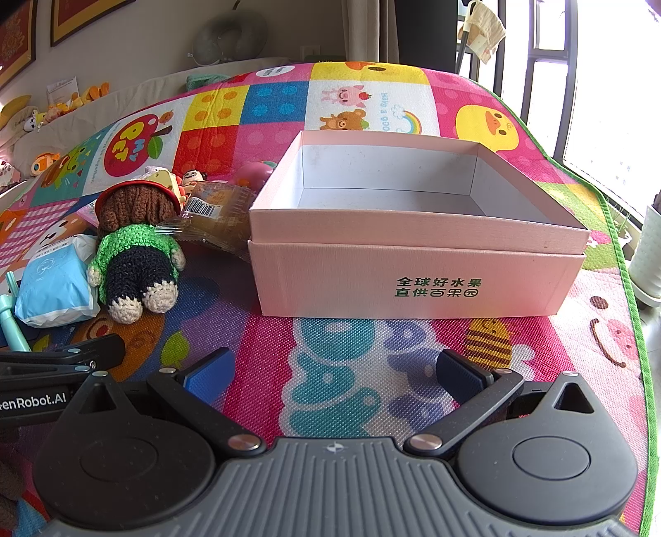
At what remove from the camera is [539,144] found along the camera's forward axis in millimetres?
398

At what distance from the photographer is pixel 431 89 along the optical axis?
1.360ft

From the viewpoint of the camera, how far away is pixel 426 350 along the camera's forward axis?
0.519 ft

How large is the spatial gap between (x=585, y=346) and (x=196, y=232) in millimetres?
277

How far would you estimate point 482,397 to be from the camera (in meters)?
0.07

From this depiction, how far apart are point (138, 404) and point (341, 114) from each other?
43.6 cm

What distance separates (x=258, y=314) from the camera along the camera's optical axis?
0.591ft

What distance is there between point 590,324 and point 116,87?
1.80 m

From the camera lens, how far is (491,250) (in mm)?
136

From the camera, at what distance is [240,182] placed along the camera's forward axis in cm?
29.2

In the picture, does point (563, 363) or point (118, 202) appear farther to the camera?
point (118, 202)

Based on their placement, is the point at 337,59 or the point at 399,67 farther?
the point at 337,59

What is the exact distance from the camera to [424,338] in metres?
0.16

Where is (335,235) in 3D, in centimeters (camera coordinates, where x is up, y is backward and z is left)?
(2.0, -14.1, -0.1)

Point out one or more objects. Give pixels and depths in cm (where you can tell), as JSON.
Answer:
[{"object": "open pink box", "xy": [413, 230], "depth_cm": 12.8}, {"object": "white pot", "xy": [648, 256]}]

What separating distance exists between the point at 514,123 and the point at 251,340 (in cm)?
51.8

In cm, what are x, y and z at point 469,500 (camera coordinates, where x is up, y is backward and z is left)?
(-3.8, -3.9, -2.3)

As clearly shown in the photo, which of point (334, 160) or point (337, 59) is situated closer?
point (334, 160)
